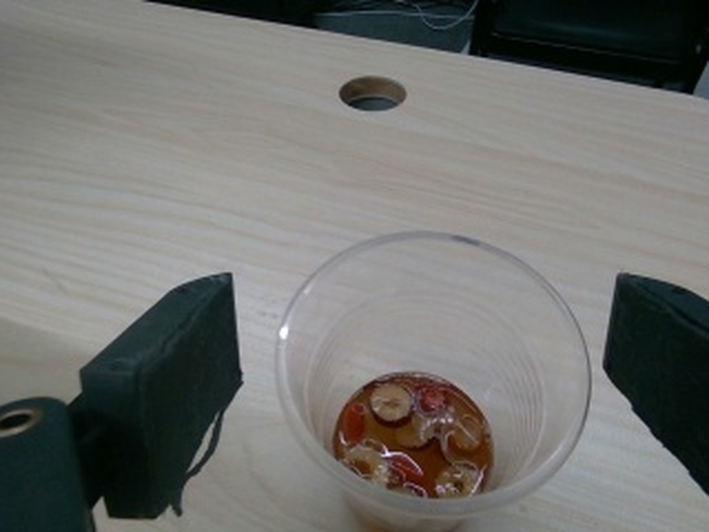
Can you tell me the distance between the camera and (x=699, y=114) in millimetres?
337

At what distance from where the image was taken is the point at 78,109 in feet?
1.136

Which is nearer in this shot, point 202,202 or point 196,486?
point 196,486

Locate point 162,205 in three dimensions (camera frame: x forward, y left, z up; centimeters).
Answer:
(27.9, 10.9, 3.5)

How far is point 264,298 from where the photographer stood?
235 millimetres

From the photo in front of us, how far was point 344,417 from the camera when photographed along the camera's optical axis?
0.541ft

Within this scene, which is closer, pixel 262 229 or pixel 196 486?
pixel 196 486

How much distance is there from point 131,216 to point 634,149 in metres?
0.317

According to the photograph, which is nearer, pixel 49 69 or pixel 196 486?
pixel 196 486

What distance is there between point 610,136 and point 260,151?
235 millimetres

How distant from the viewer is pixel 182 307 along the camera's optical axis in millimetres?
83

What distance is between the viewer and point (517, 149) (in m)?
0.310

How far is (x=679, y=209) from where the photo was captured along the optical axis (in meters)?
0.272

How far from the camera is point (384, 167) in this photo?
300 mm

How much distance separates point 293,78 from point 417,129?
0.368 ft

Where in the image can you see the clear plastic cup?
(435,377)

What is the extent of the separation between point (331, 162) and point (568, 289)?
0.519 ft

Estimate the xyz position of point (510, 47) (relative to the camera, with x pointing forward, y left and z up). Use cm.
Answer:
(94.6, -31.3, 43.7)
